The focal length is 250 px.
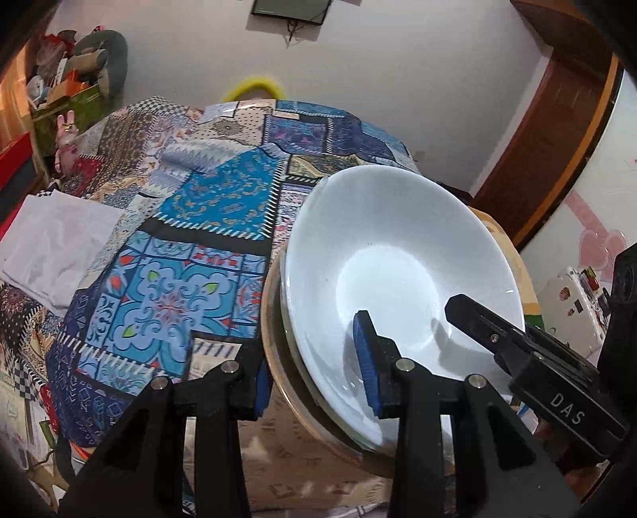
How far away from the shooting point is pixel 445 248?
151 mm

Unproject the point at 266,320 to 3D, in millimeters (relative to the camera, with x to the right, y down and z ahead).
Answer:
(-20, 24, 89)

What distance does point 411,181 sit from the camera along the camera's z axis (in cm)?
13.6

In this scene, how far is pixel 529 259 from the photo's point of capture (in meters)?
1.047

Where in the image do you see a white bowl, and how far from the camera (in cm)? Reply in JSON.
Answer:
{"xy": [398, 247], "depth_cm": 15.5}

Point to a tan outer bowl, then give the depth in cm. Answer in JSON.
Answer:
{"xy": [279, 359], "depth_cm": 8.1}

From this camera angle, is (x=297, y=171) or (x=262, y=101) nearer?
(x=297, y=171)

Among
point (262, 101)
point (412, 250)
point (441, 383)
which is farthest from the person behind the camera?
point (262, 101)

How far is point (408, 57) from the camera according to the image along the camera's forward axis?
1.111 m

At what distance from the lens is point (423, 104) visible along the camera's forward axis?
140.9 centimetres

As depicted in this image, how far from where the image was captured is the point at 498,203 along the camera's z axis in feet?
5.886

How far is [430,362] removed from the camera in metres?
0.127

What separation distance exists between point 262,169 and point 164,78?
1.319 metres

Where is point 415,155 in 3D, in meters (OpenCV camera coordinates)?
(0.784, -0.832, 1.768)

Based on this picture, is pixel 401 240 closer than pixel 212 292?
Yes

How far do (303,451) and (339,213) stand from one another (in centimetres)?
18.6

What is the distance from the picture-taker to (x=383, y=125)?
152.5cm

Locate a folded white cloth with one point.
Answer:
(60, 243)

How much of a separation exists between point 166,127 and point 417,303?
0.880 meters

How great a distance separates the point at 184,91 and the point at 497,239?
1.670m

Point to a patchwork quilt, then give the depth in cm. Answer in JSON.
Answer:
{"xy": [191, 223], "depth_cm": 30.5}
